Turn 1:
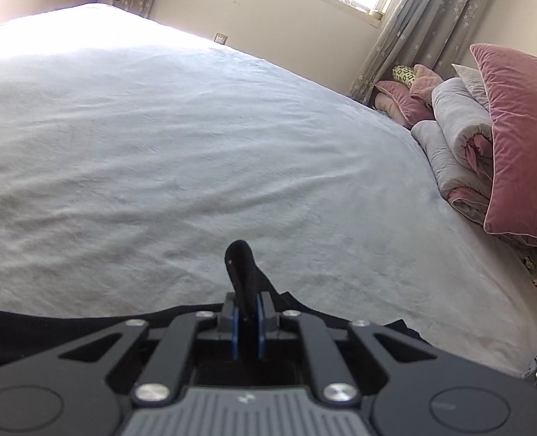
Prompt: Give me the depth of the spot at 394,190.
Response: 682mm.

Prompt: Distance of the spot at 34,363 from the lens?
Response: 58mm.

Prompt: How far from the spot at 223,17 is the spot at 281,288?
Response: 2268mm.

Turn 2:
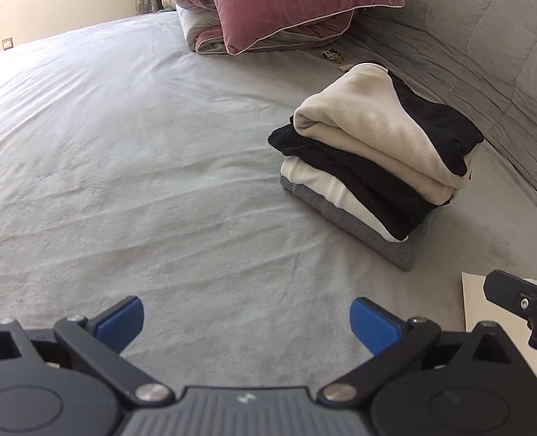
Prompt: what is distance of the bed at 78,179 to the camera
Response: 387mm.

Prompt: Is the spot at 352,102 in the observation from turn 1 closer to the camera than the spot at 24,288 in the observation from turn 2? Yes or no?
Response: No.

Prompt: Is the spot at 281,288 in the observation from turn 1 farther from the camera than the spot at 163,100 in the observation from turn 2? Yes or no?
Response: No.

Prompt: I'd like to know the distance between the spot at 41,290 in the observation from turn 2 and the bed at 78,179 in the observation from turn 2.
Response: 178mm.

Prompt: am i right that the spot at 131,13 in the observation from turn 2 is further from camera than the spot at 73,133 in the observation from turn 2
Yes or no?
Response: Yes.

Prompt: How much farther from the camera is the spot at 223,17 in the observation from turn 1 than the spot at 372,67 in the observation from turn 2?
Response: 1607mm.

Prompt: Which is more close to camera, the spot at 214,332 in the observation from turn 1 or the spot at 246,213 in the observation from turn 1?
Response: The spot at 214,332 in the observation from turn 1.

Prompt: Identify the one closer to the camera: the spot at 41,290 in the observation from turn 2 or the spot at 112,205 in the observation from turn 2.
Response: The spot at 41,290 in the observation from turn 2.

